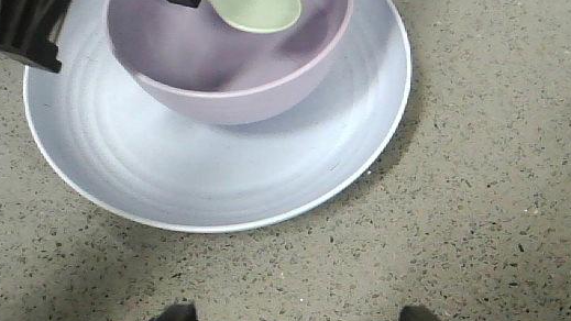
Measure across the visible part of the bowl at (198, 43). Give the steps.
Actual size ≈ 11.4 cm
Edges: (110, 43), (339, 43)
Apparent size = 339 - 110 = 229 px
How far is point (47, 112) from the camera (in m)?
0.298
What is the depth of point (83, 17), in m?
0.337
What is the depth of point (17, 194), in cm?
31.0
